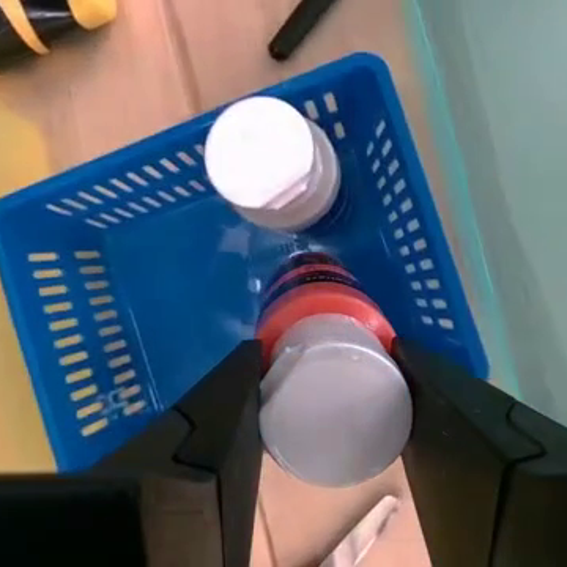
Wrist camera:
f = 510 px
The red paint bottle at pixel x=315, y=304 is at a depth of 114 mm.
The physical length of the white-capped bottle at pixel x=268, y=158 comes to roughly 39 mm.
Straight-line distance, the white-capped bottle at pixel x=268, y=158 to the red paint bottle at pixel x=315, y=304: 37 mm.
